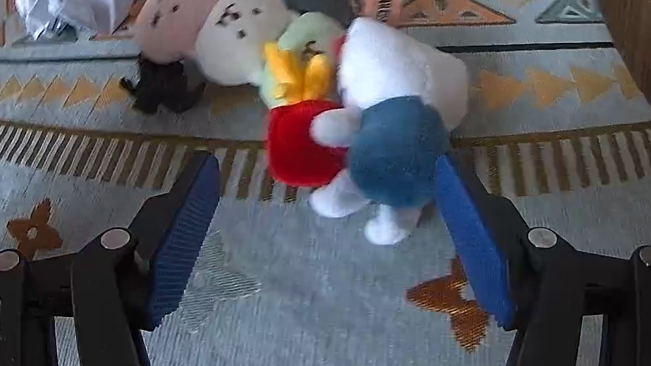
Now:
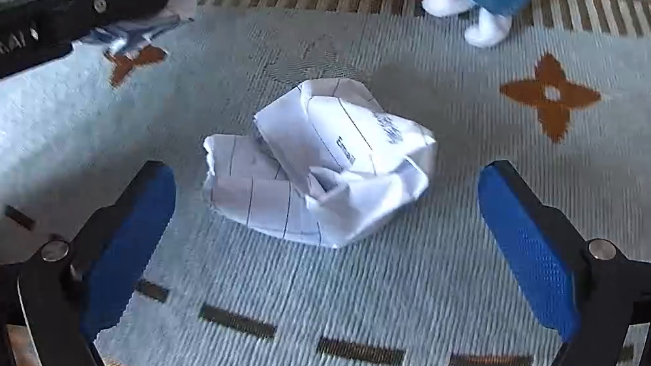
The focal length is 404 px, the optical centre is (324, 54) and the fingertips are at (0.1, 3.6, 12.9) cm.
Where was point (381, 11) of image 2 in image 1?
[273, 197]
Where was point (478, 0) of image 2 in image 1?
[374, 198]
